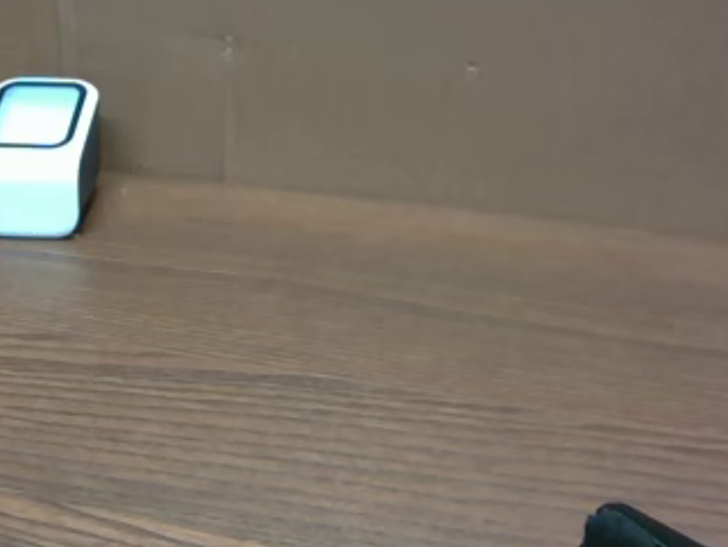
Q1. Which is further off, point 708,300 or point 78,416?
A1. point 708,300

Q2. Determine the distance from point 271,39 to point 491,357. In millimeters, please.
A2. 304

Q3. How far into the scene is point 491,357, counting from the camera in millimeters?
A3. 449

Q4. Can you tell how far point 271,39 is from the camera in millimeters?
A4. 578

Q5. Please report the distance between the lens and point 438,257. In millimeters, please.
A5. 553

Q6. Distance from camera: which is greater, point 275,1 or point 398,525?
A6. point 275,1

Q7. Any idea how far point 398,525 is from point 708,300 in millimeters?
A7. 312

